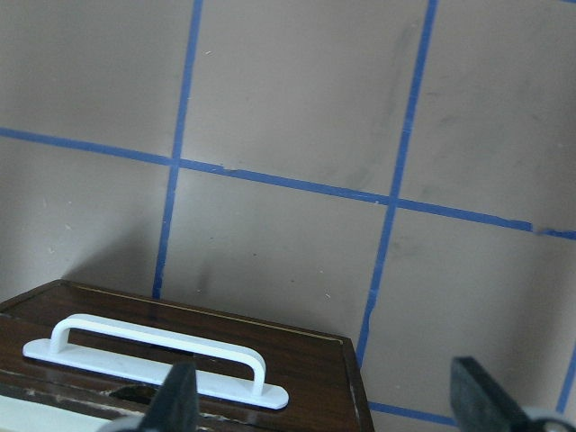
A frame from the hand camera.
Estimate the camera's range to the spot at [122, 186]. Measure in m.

0.468 meters

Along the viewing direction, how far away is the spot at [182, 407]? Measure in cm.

12.7 centimeters

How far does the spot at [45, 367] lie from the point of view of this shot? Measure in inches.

12.0 inches

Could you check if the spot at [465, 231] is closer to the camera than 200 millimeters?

no

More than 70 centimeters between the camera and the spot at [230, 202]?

no

